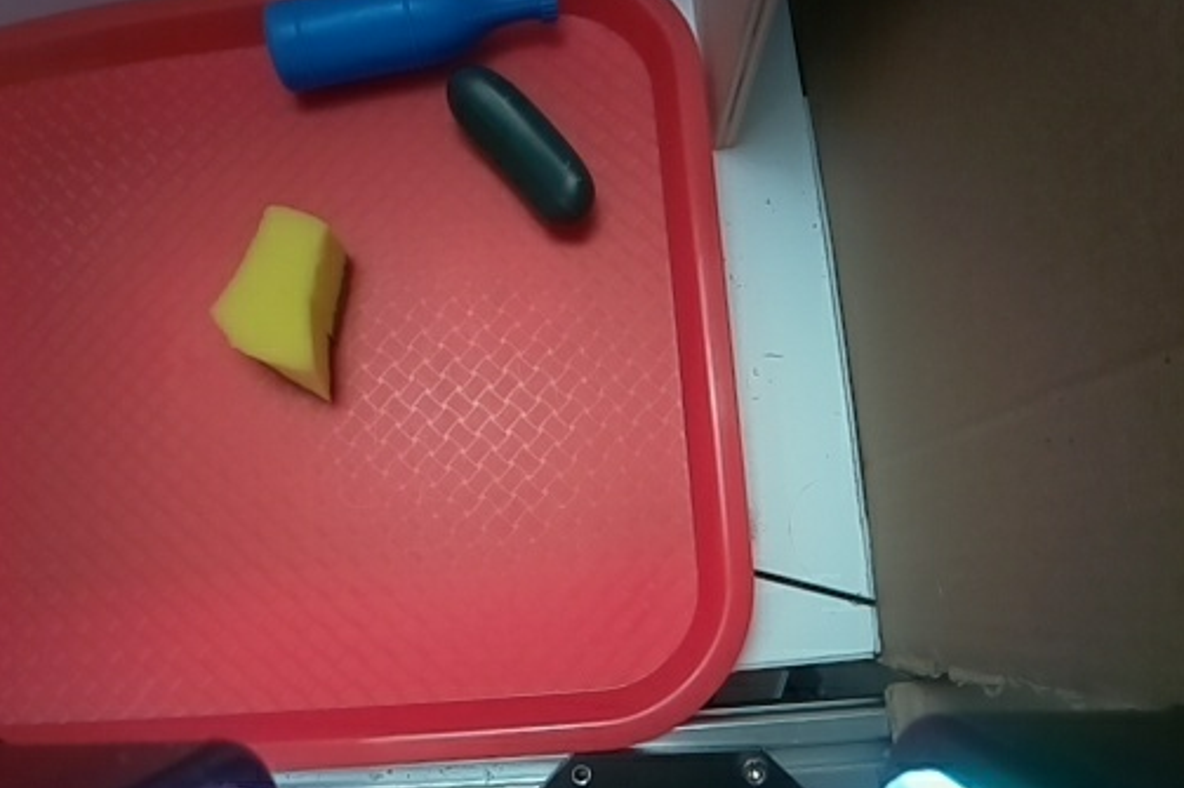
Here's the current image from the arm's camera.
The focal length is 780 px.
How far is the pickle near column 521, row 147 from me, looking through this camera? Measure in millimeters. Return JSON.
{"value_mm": 299}
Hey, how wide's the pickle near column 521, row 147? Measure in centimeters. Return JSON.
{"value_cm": 2.8}
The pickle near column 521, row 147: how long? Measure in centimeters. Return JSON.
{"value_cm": 7.6}
